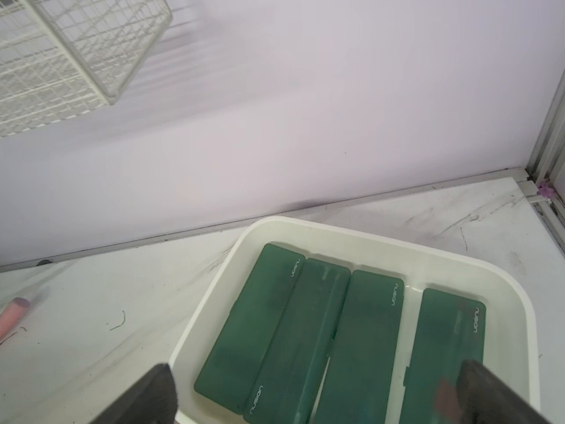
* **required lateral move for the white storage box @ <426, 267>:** Right
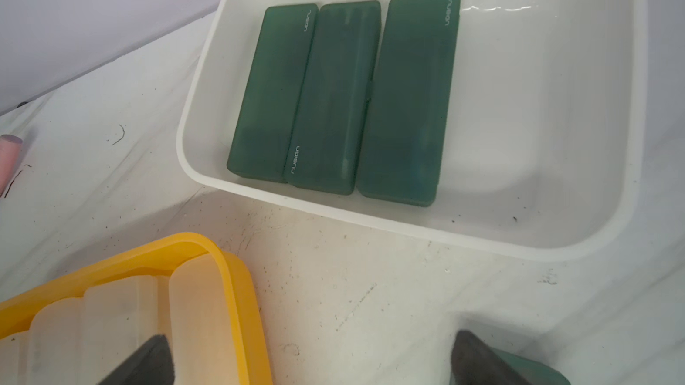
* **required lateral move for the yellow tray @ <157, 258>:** Left
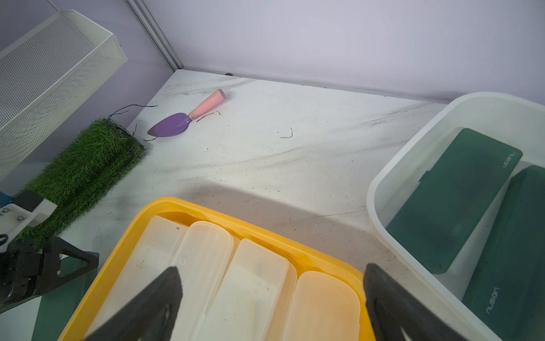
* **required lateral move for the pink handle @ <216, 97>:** Left
